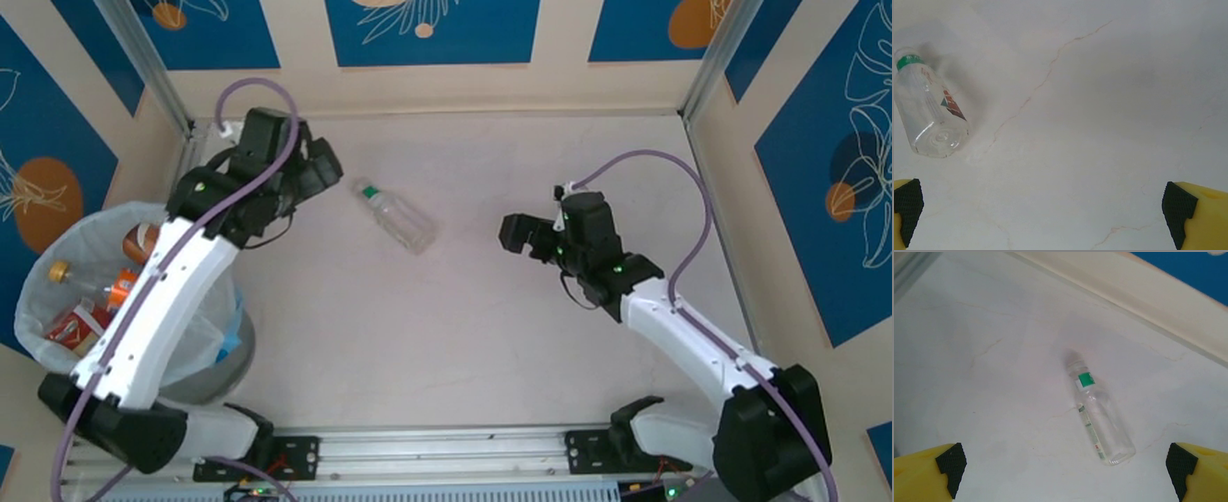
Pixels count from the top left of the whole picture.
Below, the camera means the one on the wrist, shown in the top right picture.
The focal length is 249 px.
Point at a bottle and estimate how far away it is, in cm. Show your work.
Position in the image: (928, 107)
Edge pixels: (899, 112), (949, 93)
Apparent size = sqrt((949 - 899)^2 + (112 - 93)^2) = 53 px
Actual size: about 6.5 cm
Depth = focal length * actual size / apparent size = 249 * 6.5 / 53 = 30.5 cm
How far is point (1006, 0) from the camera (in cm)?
38.9
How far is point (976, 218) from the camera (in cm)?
27.8
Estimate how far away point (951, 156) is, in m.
0.326
